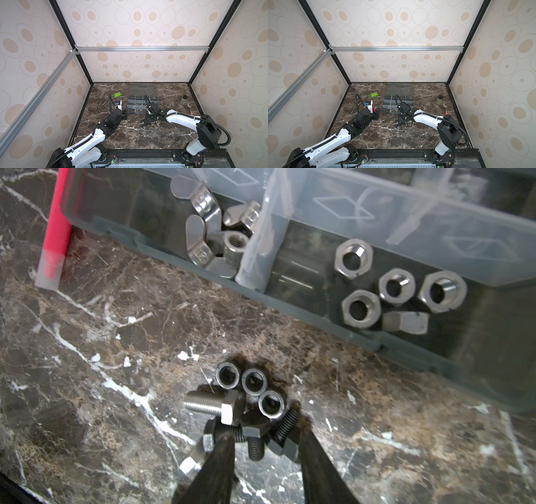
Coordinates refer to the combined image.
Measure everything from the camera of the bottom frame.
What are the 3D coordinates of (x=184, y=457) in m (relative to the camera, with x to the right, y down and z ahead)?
(-0.079, 0.108, 0.178)

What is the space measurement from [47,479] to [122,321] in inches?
7.89

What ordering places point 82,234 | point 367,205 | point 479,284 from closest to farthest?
point 367,205 → point 479,284 → point 82,234

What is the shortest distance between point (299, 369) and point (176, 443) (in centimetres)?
13.5

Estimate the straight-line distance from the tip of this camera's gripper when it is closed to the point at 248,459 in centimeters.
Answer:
8.8

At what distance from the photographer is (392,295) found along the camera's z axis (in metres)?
0.130

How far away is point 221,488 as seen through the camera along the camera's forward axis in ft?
0.235

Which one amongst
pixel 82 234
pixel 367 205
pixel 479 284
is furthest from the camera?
pixel 82 234

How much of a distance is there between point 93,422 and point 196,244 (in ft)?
0.674

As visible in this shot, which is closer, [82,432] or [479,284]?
[479,284]

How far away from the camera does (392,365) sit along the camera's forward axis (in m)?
0.139

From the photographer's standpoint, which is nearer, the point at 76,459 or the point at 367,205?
the point at 367,205

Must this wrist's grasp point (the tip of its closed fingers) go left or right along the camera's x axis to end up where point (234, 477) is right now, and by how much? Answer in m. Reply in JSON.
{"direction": "left", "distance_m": 0.029}

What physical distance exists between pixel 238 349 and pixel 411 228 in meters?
0.136

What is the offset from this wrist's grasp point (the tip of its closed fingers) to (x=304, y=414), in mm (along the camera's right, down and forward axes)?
(30, 10, 59)

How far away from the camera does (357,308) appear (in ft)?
0.445

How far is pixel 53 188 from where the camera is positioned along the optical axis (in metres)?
0.199

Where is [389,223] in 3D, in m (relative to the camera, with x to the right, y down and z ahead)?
(0.067, -0.057, 0.105)

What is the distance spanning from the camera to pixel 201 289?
0.552 ft

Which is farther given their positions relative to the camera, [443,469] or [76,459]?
[76,459]

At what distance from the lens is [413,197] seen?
83 millimetres

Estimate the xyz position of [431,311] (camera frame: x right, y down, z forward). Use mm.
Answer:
(104, -13, 121)

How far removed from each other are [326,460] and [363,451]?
95 mm

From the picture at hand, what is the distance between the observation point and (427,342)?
13.2 centimetres

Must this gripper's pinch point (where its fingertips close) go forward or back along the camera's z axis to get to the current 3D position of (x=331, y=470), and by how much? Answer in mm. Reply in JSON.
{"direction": "back", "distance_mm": 26}

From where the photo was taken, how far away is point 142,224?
17.7cm

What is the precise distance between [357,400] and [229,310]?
123mm
